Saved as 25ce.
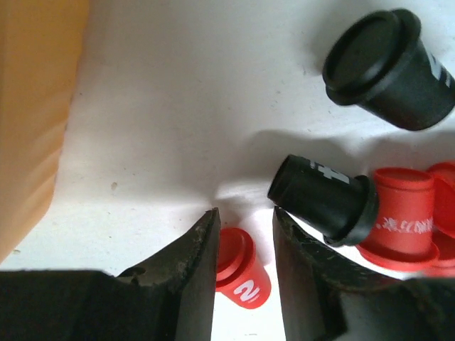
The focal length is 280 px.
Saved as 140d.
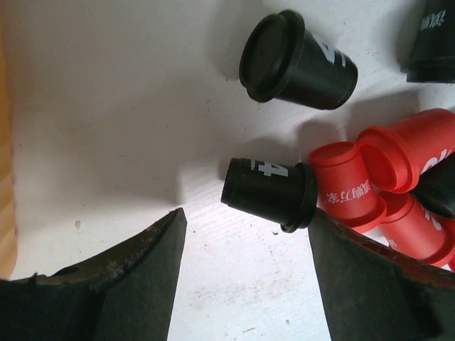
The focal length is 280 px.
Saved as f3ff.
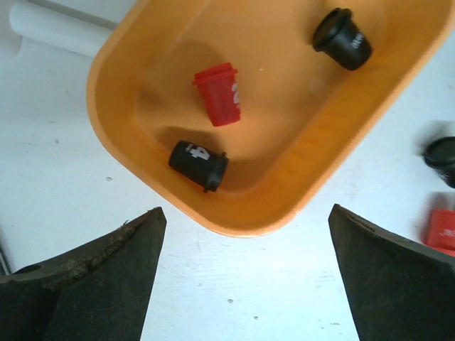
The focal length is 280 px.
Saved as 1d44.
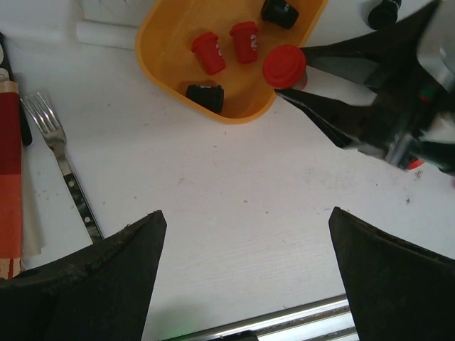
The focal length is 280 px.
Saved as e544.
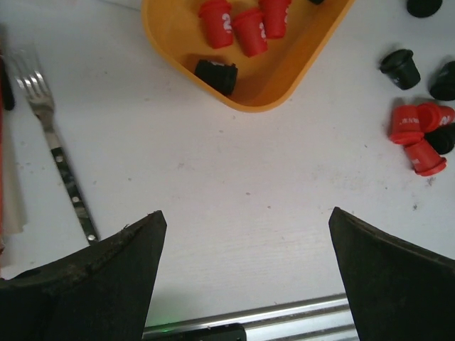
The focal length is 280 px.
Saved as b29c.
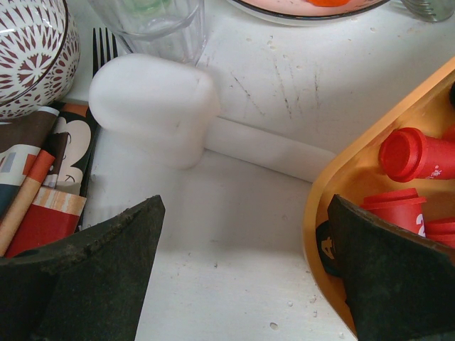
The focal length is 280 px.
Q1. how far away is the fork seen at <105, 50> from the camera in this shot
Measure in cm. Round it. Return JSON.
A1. {"estimate_cm": 23}

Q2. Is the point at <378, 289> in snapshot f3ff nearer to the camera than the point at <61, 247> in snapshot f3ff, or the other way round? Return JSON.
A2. {"estimate": "point at <378, 289> in snapshot f3ff"}

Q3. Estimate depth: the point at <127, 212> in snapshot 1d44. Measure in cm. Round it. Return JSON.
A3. {"estimate_cm": 35}

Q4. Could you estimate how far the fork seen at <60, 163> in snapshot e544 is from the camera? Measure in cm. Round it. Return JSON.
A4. {"estimate_cm": 29}

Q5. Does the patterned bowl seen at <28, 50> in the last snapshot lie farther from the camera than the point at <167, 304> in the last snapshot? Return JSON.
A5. {"estimate": true}

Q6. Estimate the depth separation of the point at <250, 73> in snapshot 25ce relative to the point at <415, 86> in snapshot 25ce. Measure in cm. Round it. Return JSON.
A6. {"estimate_cm": 3}

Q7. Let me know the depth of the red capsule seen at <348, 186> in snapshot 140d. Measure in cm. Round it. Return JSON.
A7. {"estimate_cm": 13}

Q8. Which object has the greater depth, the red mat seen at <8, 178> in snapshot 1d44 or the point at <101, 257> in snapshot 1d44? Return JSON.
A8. {"estimate": "red mat seen at <8, 178> in snapshot 1d44"}

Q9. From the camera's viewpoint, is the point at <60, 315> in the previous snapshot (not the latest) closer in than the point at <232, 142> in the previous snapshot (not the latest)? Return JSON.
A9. {"estimate": true}

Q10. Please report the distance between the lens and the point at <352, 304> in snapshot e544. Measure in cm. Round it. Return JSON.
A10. {"estimate_cm": 11}

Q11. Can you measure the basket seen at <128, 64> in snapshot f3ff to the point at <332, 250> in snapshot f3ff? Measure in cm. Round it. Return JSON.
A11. {"estimate_cm": 24}

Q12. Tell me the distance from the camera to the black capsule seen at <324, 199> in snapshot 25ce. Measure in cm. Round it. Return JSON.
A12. {"estimate_cm": 12}

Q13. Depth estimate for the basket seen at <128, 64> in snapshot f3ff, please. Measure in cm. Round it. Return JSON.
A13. {"estimate_cm": 19}

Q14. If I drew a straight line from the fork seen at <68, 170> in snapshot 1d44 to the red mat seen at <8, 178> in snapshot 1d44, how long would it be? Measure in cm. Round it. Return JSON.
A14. {"estimate_cm": 6}

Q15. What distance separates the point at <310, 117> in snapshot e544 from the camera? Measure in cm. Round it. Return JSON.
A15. {"estimate_cm": 34}

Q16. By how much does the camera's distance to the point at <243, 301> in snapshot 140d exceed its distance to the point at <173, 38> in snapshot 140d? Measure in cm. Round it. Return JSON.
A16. {"estimate_cm": 8}

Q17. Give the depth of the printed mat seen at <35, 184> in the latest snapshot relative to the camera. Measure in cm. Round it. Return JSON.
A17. {"estimate_cm": 19}

